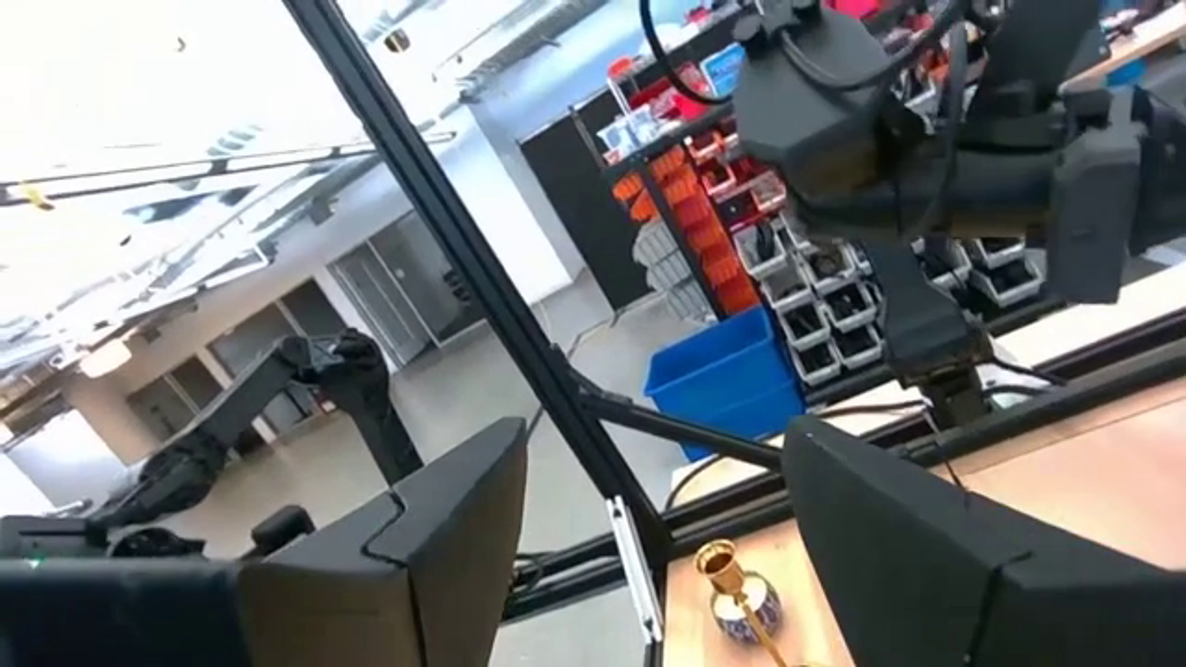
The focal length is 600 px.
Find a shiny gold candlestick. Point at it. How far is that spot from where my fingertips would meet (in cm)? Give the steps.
Where the fingertips would meet: pixel (653, 439), depth ≈ 10.9 cm
Shiny gold candlestick: pixel (744, 603), depth ≈ 43.8 cm
Forward = object depth − fingertip depth = 43.8 − 10.9 = 32.9 cm
Right of the fingertips ≈ 9.9 cm
Down from the fingertips ≈ 17.7 cm
Straight-line distance = √(forward² + right² + down²) = √(32.9² + 9.9² + 17.7²) = 38.6 cm
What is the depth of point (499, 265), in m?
0.621
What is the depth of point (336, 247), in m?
5.195
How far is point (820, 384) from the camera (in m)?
2.340
